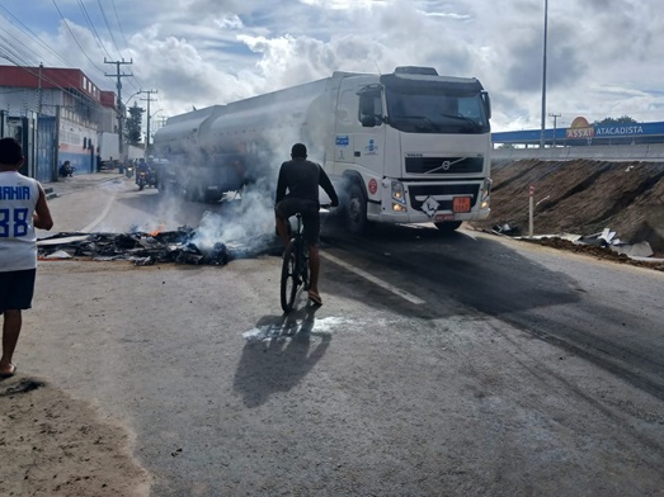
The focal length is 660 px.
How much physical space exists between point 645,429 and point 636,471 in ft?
2.09

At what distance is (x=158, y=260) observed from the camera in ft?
33.8

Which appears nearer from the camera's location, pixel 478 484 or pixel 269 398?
pixel 478 484

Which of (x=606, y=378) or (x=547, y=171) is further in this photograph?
(x=547, y=171)

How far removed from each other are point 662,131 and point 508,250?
32.6 meters

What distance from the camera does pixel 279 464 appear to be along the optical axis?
12.0 ft

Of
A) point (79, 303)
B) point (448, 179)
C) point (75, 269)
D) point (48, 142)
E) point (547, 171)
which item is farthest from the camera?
point (48, 142)

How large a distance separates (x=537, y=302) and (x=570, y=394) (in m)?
3.04

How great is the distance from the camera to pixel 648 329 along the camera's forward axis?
657cm

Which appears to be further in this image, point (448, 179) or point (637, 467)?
point (448, 179)

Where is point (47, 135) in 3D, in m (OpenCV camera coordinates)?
(-17.98, -7.18, 41.60)

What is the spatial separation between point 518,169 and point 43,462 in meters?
23.3

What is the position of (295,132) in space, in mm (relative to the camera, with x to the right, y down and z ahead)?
(-909, -2869, 16196)

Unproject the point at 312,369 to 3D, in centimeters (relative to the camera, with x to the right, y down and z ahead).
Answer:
(-15, 96, 522)

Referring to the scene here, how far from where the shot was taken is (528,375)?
16.7ft

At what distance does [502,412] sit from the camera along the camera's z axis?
14.4ft

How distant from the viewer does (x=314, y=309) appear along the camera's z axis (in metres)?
7.19

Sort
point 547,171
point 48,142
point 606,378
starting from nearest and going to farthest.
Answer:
1. point 606,378
2. point 547,171
3. point 48,142

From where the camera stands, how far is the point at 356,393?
471 centimetres

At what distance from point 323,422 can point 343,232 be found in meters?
9.62

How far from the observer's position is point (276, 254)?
36.5 feet

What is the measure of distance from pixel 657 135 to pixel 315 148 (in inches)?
1190

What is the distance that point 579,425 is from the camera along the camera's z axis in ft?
13.8
